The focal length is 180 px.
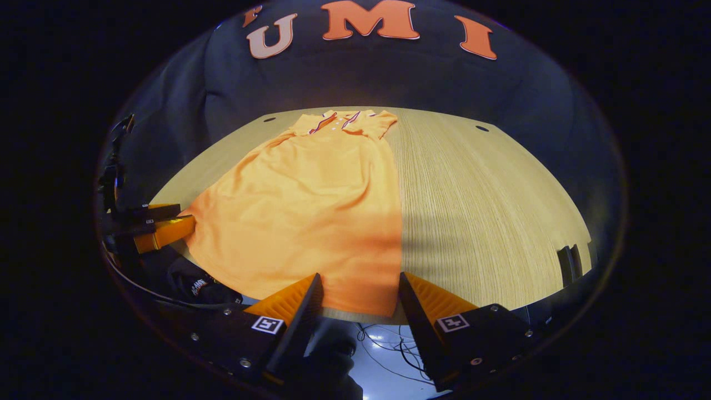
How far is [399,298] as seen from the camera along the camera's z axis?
12.6cm

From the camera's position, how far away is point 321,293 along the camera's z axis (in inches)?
5.04

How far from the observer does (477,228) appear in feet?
0.570

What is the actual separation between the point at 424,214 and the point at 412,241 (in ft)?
0.145

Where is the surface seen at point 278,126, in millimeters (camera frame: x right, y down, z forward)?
(-253, -285, 485)

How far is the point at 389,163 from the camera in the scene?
27.2 cm

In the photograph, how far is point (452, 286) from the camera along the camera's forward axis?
129mm

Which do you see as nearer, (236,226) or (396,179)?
(236,226)

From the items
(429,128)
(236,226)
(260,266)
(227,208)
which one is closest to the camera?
(260,266)

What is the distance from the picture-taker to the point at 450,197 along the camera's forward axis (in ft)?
0.701

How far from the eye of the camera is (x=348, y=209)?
0.655 ft

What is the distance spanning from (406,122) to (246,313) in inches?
21.78

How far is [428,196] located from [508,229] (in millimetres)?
124

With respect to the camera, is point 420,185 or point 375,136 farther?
point 375,136

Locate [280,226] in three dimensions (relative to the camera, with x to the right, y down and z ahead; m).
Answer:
(-0.084, 0.027, 0.184)

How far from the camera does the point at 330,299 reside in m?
0.130

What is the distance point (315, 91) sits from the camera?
0.607 meters

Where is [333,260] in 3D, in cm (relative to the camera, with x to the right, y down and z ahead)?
(-2.2, 5.8, 15.5)

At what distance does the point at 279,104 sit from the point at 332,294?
88.8cm

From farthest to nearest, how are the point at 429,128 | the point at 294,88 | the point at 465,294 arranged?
the point at 294,88 > the point at 429,128 > the point at 465,294

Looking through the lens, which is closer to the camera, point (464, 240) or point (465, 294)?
point (465, 294)

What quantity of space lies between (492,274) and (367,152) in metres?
0.275

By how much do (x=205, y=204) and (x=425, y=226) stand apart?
315mm
